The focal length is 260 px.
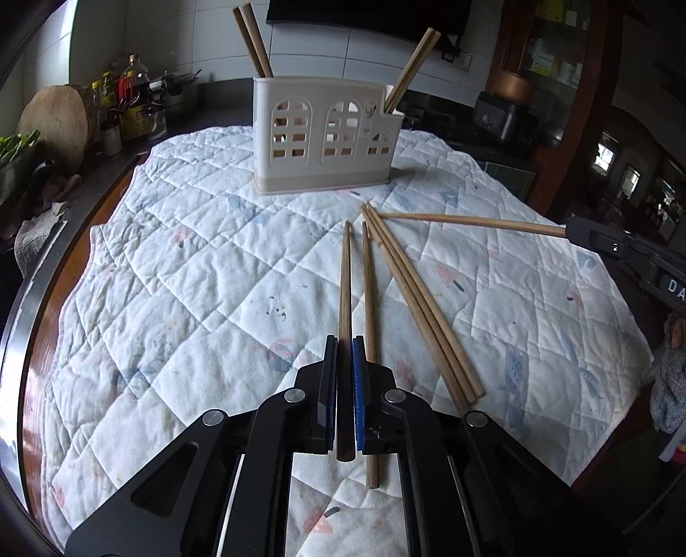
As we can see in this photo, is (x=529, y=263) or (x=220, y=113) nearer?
(x=529, y=263)

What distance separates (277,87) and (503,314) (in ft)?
1.024

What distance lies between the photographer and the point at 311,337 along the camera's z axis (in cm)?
17.7

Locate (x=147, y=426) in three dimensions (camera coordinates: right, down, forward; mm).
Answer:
(-123, 93, 109)

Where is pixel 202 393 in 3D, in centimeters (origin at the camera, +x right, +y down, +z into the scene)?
(-8.9, 7.2, 13.6)

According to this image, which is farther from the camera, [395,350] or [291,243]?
[291,243]

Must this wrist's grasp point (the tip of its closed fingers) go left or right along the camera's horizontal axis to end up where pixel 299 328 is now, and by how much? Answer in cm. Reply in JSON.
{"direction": "left", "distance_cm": 3.2}

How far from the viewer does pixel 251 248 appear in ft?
0.760

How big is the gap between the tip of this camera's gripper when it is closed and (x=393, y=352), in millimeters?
59

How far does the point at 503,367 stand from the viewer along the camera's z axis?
173mm

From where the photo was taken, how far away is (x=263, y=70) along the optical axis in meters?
0.192

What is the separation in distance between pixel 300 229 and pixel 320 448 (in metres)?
0.219

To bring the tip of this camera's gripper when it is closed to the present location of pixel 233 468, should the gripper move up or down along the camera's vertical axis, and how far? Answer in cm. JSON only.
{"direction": "down", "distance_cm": 2.2}

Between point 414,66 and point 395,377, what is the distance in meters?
0.298

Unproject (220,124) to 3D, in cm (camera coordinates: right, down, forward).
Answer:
(-36.7, -44.5, 61.7)

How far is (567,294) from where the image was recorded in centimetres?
25.1

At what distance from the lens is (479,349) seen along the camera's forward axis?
18.5 centimetres

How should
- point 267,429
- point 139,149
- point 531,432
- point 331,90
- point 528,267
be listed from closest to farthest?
point 267,429 < point 531,432 < point 331,90 < point 528,267 < point 139,149

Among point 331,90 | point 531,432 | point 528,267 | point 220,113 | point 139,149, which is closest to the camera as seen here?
point 531,432

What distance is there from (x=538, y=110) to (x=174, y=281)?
1.540m

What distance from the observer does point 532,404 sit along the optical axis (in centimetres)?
15.1

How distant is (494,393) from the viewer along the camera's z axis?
158mm

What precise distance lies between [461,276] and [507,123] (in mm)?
1041

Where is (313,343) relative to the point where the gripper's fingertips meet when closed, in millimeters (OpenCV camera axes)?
(-22, 10, 44)

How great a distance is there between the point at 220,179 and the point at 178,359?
267 millimetres

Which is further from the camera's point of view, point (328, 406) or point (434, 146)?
point (434, 146)

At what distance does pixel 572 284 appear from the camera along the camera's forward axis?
26.7 cm
